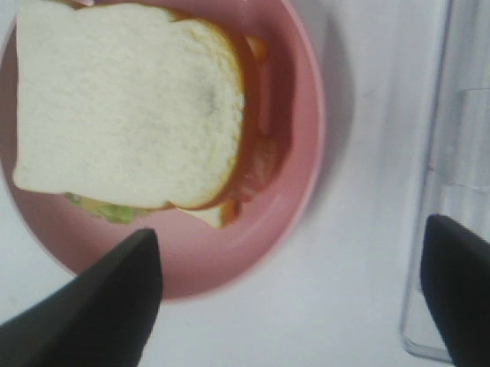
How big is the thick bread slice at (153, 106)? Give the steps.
Real size ≈ 12.6 cm
Edges: (18, 93), (256, 117)
Apparent size = √((256 − 18)² + (117 − 93)²) = 239 px
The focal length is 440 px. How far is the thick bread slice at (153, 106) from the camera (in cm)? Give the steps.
Depth = focal length × real size ÷ apparent size = 440 × 12.6 ÷ 239 = 23.2 cm
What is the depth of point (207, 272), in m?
0.26
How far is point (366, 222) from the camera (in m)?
0.25
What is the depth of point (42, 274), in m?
0.31
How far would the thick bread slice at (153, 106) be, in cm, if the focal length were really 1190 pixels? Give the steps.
Depth = focal length × real size ÷ apparent size = 1190 × 12.6 ÷ 239 = 62.7 cm
